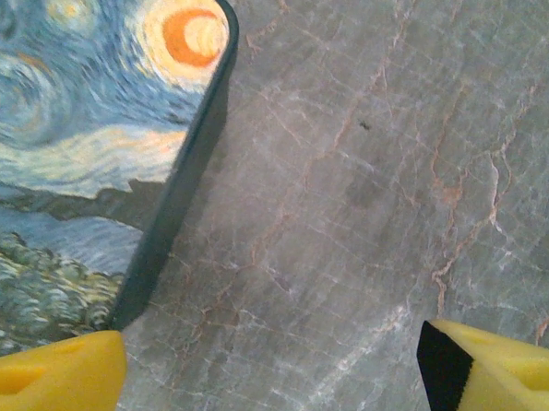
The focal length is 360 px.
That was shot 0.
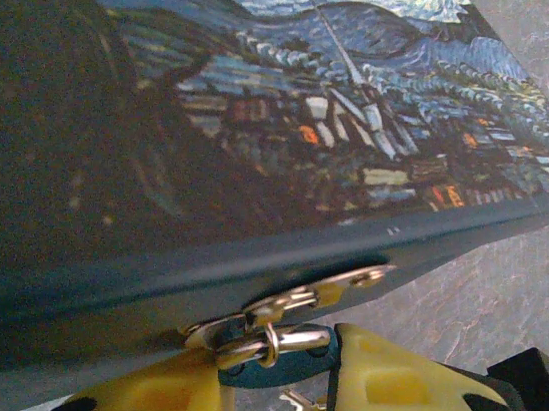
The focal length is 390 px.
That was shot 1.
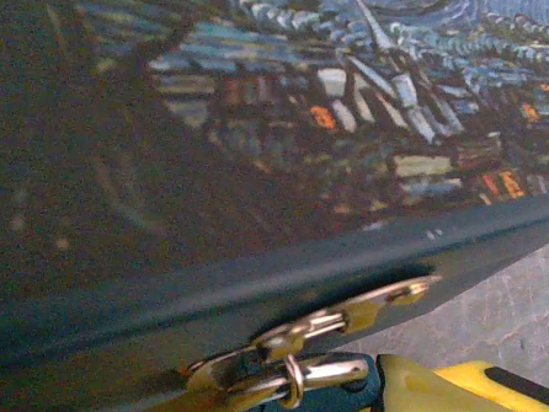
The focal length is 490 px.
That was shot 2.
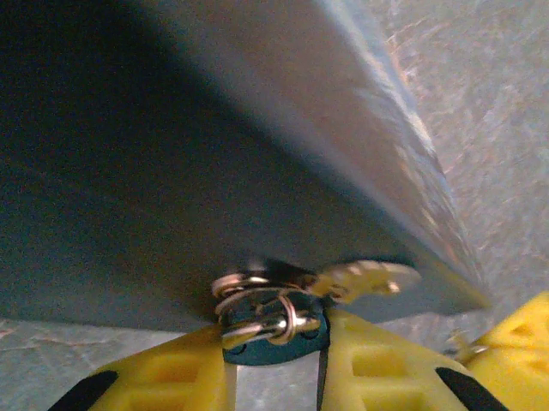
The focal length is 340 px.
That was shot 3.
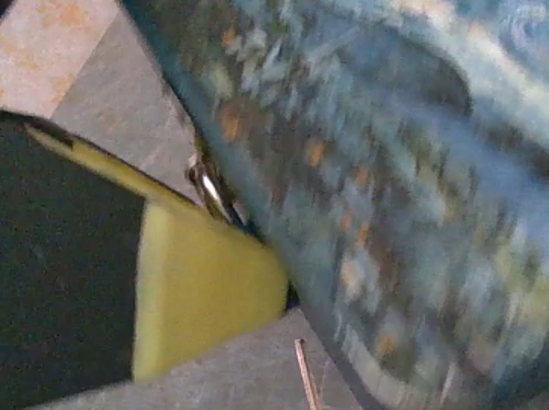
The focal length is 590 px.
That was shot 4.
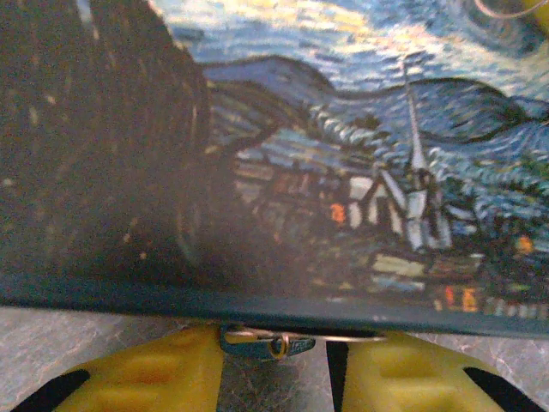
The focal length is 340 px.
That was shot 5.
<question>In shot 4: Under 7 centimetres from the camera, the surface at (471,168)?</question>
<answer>Nope</answer>
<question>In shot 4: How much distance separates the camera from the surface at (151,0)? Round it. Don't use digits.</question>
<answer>Fifteen centimetres</answer>
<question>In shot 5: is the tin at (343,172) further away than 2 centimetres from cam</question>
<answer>Yep</answer>
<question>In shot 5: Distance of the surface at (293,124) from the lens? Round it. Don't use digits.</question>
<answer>Five centimetres</answer>
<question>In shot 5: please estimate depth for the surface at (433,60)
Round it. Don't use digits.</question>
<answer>Seven centimetres</answer>
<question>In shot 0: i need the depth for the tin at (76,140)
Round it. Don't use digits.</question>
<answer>Ten centimetres</answer>
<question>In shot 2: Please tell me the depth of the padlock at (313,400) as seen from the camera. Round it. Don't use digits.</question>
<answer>Seven centimetres</answer>
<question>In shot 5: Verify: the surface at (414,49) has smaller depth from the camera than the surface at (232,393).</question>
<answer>Yep</answer>
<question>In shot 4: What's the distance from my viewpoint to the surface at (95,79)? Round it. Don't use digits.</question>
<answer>Sixty centimetres</answer>
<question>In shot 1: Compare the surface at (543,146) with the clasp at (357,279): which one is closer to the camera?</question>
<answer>The clasp at (357,279)</answer>
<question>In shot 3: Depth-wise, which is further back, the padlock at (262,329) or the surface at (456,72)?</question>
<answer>The surface at (456,72)</answer>
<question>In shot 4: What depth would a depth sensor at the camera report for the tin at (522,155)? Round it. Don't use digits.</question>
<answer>Twelve centimetres</answer>
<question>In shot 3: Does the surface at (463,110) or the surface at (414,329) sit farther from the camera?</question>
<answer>The surface at (463,110)</answer>
